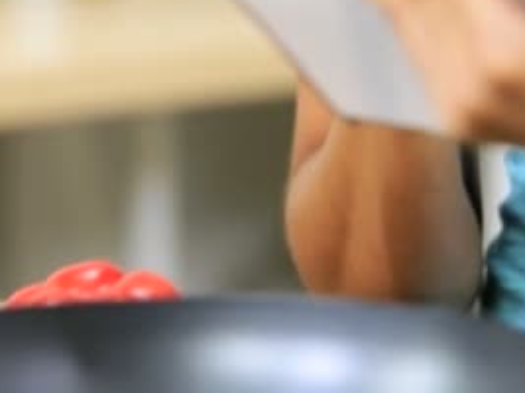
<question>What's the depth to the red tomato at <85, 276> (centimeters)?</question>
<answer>188.4</answer>
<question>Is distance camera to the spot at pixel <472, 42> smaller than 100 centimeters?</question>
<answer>no</answer>
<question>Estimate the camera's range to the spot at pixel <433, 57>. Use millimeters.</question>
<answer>1548</answer>
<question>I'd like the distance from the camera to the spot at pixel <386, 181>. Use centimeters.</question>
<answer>199.1</answer>
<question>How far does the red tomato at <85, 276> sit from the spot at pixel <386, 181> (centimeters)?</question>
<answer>20.6</answer>
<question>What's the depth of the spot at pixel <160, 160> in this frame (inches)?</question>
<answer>145.6</answer>
